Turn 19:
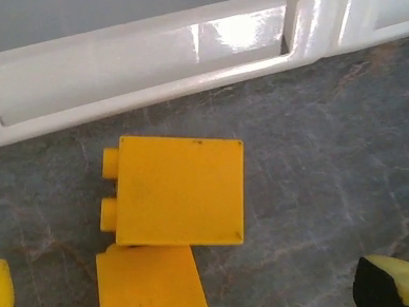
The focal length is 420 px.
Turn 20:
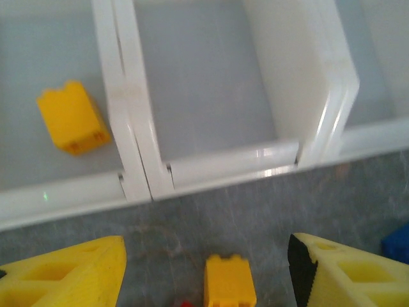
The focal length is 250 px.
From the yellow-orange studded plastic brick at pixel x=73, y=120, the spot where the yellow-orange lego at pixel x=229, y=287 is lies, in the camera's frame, 0.105 meters right, 0.113 meters down and 0.000 meters forward.
